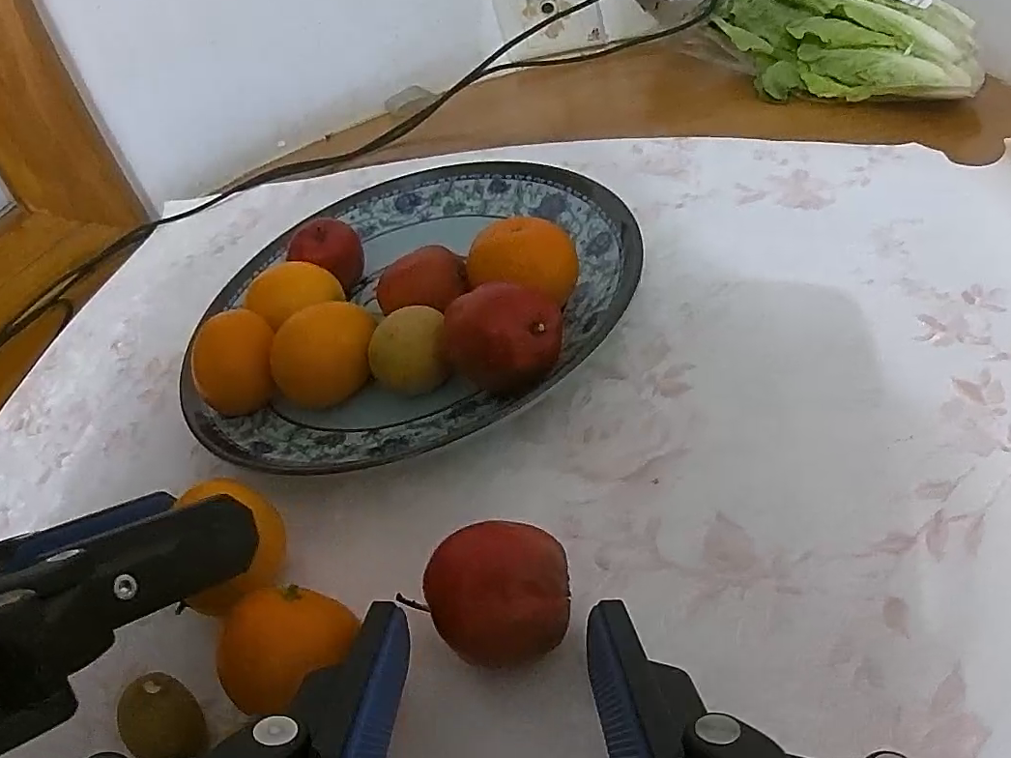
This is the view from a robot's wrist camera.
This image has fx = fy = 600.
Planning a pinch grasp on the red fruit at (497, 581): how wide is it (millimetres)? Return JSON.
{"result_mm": 29}
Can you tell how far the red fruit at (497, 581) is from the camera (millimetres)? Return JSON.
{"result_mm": 112}
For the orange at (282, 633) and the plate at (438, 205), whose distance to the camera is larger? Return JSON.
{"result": "plate"}
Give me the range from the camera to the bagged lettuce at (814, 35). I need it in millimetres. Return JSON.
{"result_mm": 273}
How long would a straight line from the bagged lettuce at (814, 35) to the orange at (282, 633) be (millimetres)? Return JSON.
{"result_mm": 433}
